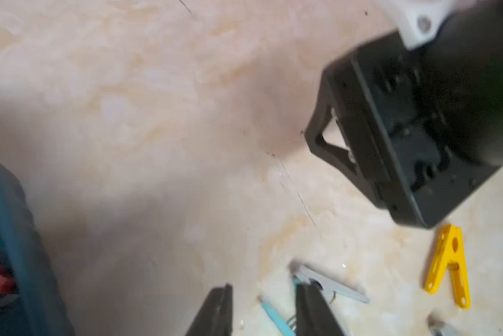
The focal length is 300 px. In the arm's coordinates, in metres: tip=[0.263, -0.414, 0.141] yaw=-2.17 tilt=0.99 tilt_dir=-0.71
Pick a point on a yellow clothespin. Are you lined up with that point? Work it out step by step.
Yellow clothespin: pixel (448, 258)
Where the gripper would land, going straight down: (231, 306)
Gap right in the image ≈ 0.168 m
Gap up in the image ≈ 0.030 m
Image right, in the arm's axes = (cos(yaw), sin(yaw)) = (cos(-2.17), sin(-2.17)) = (-0.564, -0.826)
Image up, in the arm's axes = (-sin(yaw), cos(yaw)) = (0.826, -0.564)
Move = gap right * image right + gap up * image up = 0.168 * (-0.564, -0.826) + 0.030 * (0.826, -0.564) = (-0.070, -0.156) m
New position = tip + move = (0.263, -0.414) + (-0.070, -0.156) = (0.193, -0.570) m
Length of the move = sqrt((-0.070)^2 + (-0.156)^2) = 0.171 m
Lined up (within 0.02 m)? 0.171 >= 0.02, so no
